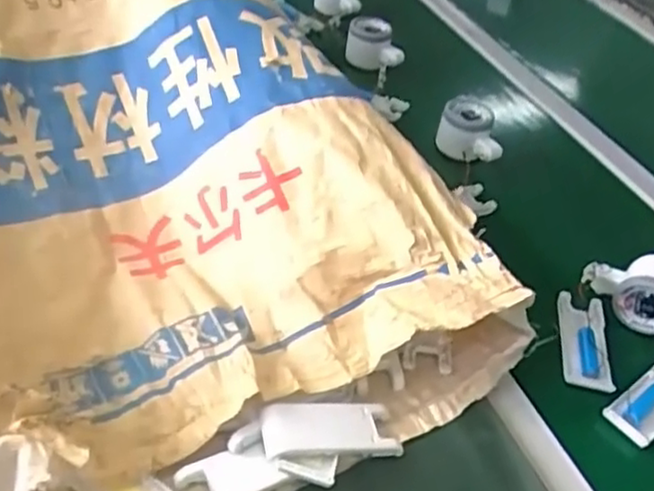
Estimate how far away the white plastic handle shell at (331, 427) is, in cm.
46.9
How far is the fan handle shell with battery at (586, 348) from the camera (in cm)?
59.7
